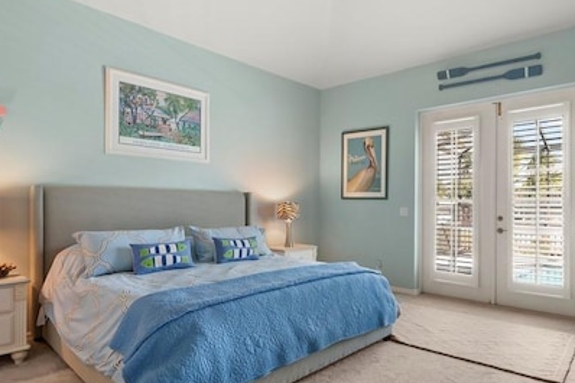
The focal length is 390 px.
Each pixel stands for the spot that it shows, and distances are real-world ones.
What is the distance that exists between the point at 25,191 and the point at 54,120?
0.64 metres

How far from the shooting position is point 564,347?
2768 millimetres

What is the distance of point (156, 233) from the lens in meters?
3.51

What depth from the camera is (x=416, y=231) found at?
465cm

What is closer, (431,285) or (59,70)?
(59,70)

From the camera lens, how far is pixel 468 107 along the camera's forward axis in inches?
169

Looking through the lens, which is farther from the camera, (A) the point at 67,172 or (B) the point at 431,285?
(B) the point at 431,285

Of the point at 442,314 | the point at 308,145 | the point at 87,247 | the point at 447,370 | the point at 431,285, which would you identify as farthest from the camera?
the point at 308,145

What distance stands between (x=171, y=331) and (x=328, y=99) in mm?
4461

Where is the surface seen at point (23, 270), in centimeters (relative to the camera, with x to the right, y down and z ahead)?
(-210, 65, 337)

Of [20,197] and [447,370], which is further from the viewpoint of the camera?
[20,197]

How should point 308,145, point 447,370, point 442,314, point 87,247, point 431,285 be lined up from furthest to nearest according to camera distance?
point 308,145 → point 431,285 → point 442,314 → point 87,247 → point 447,370

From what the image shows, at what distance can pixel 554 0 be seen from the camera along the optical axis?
316 cm

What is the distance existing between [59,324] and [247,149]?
9.04 ft

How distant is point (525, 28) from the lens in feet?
11.8

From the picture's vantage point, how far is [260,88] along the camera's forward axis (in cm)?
505

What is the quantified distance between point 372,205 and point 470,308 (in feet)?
5.81

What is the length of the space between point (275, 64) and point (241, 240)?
2.41 m

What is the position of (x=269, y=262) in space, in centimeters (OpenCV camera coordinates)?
(-14, 64, 350)

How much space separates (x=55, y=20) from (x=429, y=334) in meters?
4.17

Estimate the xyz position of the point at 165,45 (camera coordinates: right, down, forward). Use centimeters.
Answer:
(-123, -151, 422)

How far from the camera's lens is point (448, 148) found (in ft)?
14.7

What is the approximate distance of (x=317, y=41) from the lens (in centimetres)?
441
